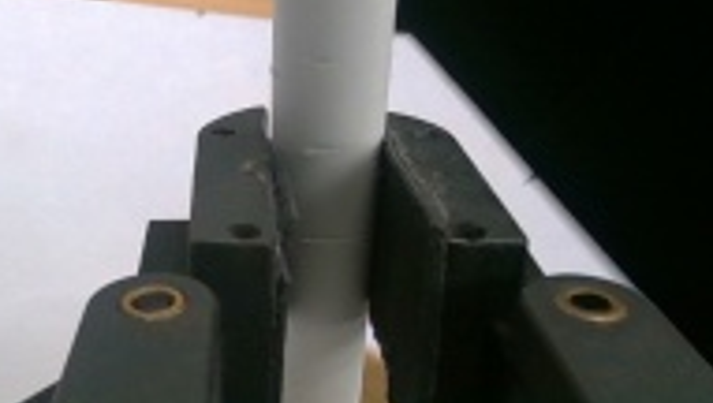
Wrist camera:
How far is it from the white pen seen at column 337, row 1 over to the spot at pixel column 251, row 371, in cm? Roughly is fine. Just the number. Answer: 4
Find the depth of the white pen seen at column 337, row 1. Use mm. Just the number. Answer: 91
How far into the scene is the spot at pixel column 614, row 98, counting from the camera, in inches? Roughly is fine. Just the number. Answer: 45
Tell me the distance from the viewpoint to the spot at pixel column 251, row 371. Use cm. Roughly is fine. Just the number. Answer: 8
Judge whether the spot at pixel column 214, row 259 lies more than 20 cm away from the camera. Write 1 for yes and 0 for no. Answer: 0
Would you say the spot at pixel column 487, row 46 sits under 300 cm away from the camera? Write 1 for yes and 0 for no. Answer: 1
